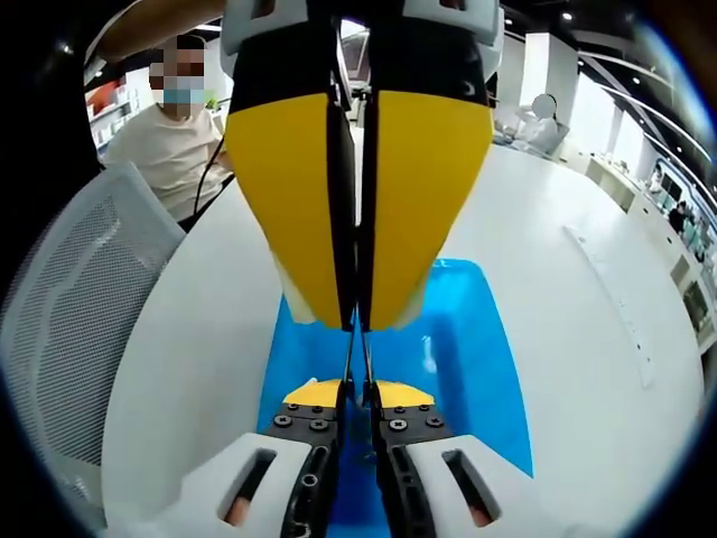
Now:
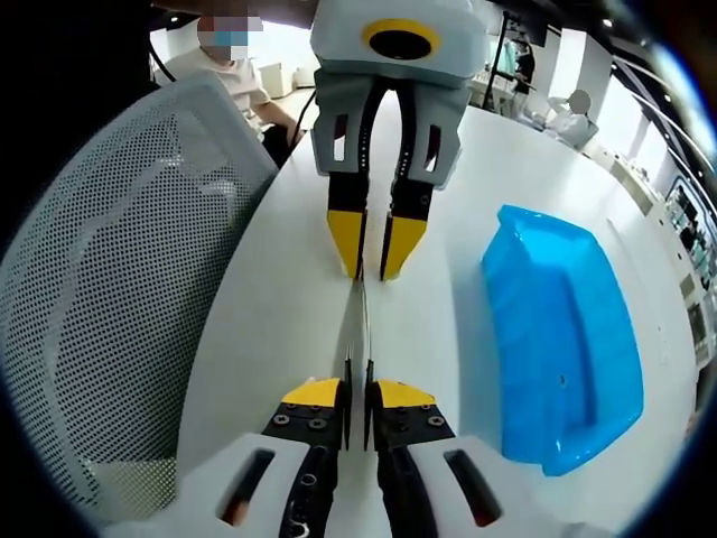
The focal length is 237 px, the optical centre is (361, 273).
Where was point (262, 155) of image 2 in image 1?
[170, 226]
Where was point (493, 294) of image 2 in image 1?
[303, 355]
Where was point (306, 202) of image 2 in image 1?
[190, 268]
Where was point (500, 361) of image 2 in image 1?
hidden
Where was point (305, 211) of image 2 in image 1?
[186, 277]
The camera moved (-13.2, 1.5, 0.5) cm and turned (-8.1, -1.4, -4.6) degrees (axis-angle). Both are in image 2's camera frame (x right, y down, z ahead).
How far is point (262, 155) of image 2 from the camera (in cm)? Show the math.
Same point in image 1: (170, 226)
Lens distortion: too large to triangulate
Depth ≈ 22.4 cm
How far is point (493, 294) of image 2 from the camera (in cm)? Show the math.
Same point in image 1: (303, 355)
Lens distortion: too large to triangulate
Depth ≈ 15.0 cm
